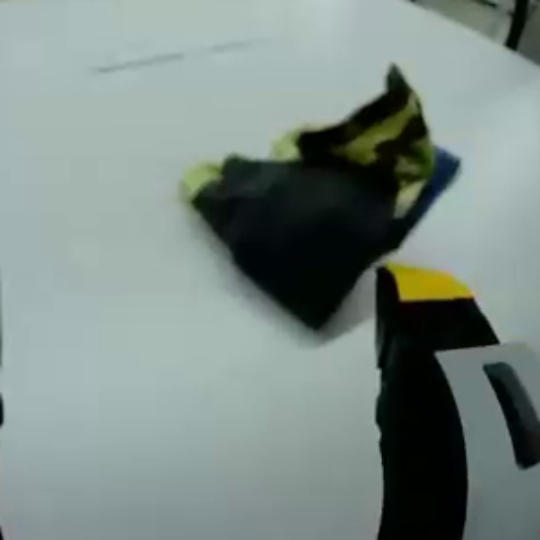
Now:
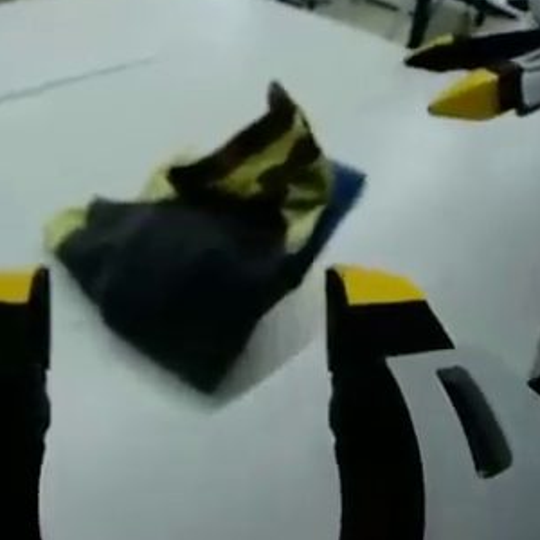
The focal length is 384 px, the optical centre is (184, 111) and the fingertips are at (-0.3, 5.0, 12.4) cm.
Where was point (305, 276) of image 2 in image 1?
[402, 242]
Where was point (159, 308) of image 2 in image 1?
[280, 254]
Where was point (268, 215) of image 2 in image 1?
[384, 179]
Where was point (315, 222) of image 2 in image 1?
[418, 194]
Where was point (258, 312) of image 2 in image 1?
[363, 266]
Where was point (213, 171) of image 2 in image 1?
[336, 139]
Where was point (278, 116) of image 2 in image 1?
[395, 95]
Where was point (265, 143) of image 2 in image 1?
[384, 117]
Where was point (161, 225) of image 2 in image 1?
[290, 182]
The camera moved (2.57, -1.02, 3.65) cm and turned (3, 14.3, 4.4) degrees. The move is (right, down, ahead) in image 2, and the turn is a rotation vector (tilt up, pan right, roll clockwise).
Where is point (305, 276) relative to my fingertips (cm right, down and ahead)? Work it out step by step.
Same point in image 1: (402, 242)
Lens distortion: noticeable, but triangulation still works here
With the camera's turn undone = (402, 242) rotated by (-3, -14.3, -4.4) degrees = (300, 238)
Parallax in y = 238 - 276 = -38 px
Pixels from centre = 238 - 111 = 127 px
Depth = (focal length × move down - pixels from centre × move ahead) / parallax = (384 × (-1.02) - 127 × 3.65) / (-38) = (-391.68 - 463.55) / (-38) = -855.23 / (-38) = 22.5 cm
Right of the camera ≈ 7.9 cm
Down from the camera ≈ 10.7 cm
Offset = (right, down, depth) - fingertips = (7.9, 10.7, 22.5) - (-0.3, 5.0, 12.4) = (8.2, 5.7, 10.1) cm
Between the fingers? no
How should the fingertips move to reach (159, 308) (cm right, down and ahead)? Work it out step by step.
Same point in image 1: (280, 254)
Lens distortion: too large to triangulate
Estimated depth ≈ 18.0 cm
Right of the camera ≈ -1.3 cm
Down from the camera ≈ 10.2 cm
Offset = (right, down, depth) - fingertips = (-1.3, 10.2, 18.0) - (-0.3, 5.0, 12.4) = (-1.0, 5.2, 5.6) cm
Between the fingers? no
